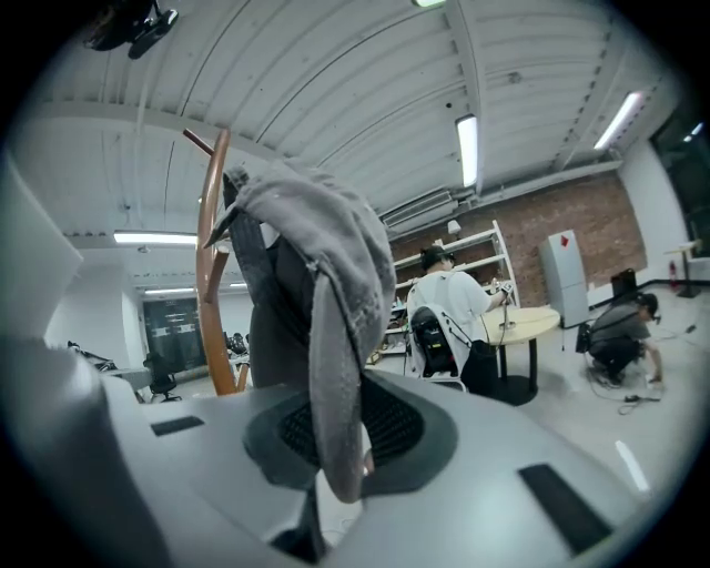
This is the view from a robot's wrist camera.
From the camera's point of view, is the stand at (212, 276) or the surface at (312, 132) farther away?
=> The surface at (312, 132).
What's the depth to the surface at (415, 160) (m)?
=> The depth is 1.80 m.
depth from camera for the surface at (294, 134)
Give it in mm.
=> Around 1174 mm.
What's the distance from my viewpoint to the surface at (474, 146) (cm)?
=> The depth is 119 cm.
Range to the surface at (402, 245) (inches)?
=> Estimated at 138 in.
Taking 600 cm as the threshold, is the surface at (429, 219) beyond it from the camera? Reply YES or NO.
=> NO
